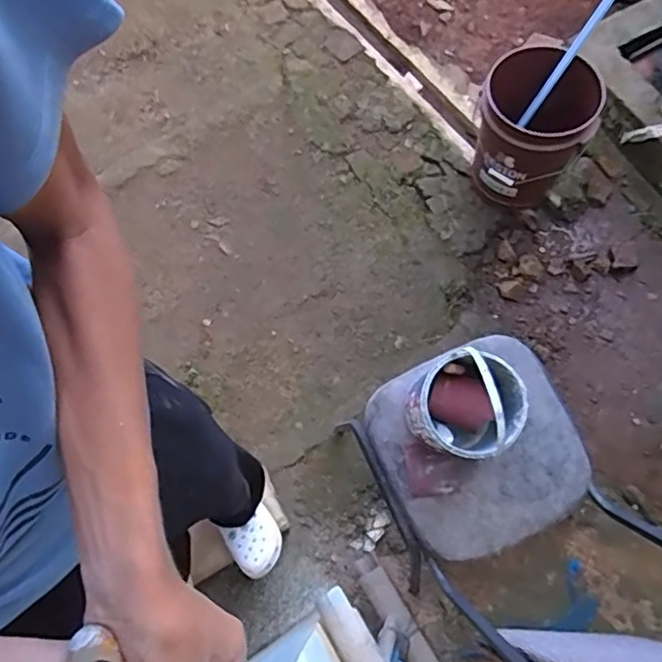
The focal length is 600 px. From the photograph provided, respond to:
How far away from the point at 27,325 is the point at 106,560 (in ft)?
0.478

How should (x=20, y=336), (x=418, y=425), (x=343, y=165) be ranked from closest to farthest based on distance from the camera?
(x=20, y=336) < (x=418, y=425) < (x=343, y=165)

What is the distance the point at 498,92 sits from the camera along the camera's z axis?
1.645m

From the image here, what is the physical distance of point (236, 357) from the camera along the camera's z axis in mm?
1737

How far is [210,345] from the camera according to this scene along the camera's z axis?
1.746 meters

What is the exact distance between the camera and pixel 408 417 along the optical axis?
1.193 meters

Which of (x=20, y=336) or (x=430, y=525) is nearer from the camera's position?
(x=20, y=336)

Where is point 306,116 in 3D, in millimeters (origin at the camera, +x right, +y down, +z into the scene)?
(-82, -716, 1982)

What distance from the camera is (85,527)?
364mm

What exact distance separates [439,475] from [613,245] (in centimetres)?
105.4

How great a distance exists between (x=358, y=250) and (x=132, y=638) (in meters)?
1.552

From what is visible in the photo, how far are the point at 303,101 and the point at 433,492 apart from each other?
4.587ft

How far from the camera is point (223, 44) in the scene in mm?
2080

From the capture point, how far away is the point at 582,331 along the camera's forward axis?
175.9 centimetres

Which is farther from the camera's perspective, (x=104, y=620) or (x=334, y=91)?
(x=334, y=91)

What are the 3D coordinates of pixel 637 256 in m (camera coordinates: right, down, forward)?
(0.916, -0.224, 1.779)

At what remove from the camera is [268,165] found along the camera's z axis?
194.4 cm

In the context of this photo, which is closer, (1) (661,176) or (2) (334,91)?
(1) (661,176)

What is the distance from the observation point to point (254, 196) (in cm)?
190.9

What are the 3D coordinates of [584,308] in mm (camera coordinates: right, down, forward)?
(760, -67, 1784)

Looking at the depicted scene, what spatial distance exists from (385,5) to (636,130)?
1013 mm

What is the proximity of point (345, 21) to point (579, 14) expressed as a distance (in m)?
0.813

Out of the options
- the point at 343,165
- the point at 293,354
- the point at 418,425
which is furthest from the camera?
the point at 343,165
